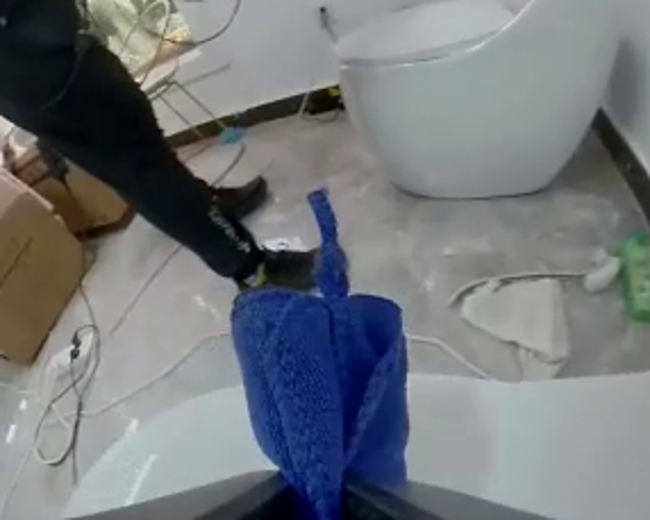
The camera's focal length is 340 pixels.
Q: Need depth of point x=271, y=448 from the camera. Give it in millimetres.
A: approximately 94 millimetres
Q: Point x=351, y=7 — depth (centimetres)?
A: approximately 127.7 centimetres
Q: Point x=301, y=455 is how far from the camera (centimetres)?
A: approximately 9.0 centimetres
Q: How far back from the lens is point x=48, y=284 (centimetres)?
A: approximately 118.6 centimetres
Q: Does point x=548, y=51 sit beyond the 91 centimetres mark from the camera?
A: no
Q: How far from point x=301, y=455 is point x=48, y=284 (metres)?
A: approximately 1.577 metres
